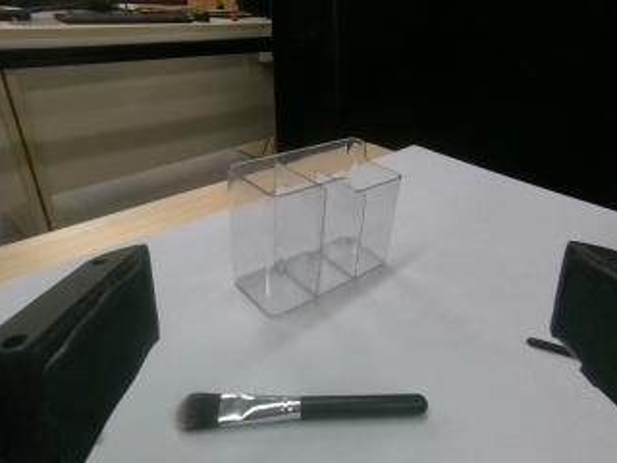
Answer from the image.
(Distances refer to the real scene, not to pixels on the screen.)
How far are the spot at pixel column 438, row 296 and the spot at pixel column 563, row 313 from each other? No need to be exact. ~10 in.
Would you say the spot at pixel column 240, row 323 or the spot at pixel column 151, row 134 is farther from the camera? The spot at pixel column 151, row 134.
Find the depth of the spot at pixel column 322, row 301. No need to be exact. ~13 in.
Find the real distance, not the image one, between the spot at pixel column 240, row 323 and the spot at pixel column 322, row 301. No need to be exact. ~3 in.
